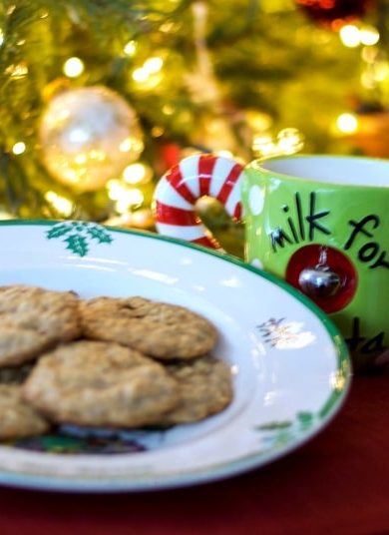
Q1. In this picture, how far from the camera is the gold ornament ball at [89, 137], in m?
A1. 0.821 m

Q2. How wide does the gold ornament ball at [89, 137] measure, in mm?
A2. 71 mm

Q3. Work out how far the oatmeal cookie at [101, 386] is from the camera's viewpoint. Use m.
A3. 0.520 m

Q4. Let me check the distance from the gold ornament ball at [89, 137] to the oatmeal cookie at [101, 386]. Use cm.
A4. 33.6 cm

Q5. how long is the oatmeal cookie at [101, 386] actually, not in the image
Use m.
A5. 0.068 m

